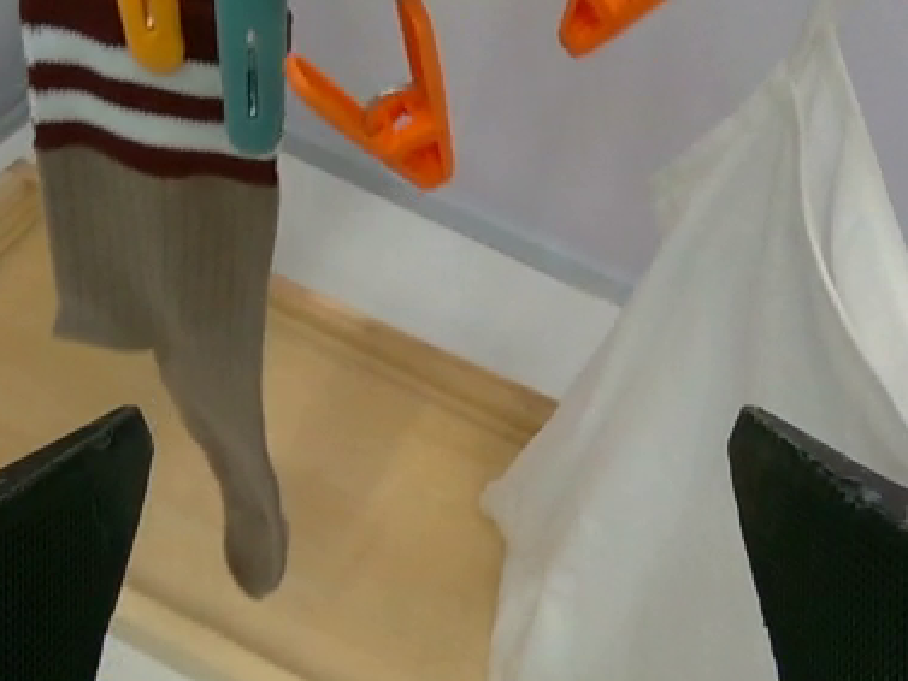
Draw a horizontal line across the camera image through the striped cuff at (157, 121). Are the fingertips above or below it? below
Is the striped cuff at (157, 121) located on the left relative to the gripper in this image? yep
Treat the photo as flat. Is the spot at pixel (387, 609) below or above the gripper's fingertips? below
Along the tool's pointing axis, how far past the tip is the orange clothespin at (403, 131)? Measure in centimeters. 9.2
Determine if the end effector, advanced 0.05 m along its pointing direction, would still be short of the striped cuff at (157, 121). yep
